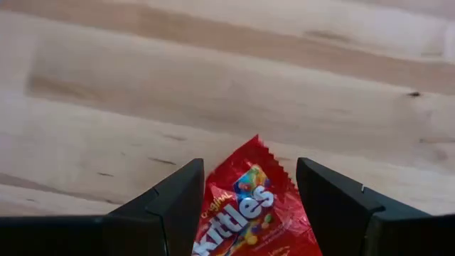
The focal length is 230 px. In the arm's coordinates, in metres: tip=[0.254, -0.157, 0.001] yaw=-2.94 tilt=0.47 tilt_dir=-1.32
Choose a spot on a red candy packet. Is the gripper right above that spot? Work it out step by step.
Red candy packet: at (254, 224)
Spot straight below the gripper: (254, 167)
Offset right in the image ≈ 0.000 m
Offset up in the image ≈ -0.026 m
Image right, in the arm's axes = (cos(yaw), sin(yaw)) = (cos(-2.94), sin(-2.94)) = (-0.980, -0.200)
Image up, in the arm's axes = (-sin(yaw), cos(yaw)) = (0.200, -0.980)
Move = offset right × image right + offset up × image up = 0.000 × (-0.980, -0.200) + (-0.026) × (0.200, -0.980) = (-0.005, 0.025) m
New position = tip + move = (0.254, -0.157) + (-0.005, 0.025) = (0.249, -0.132) m
Distance to move = √((-0.005)² + 0.025²) = 0.025 m
Lined up (within 0.02 m)? 0.025 ≥ 0.02, so no
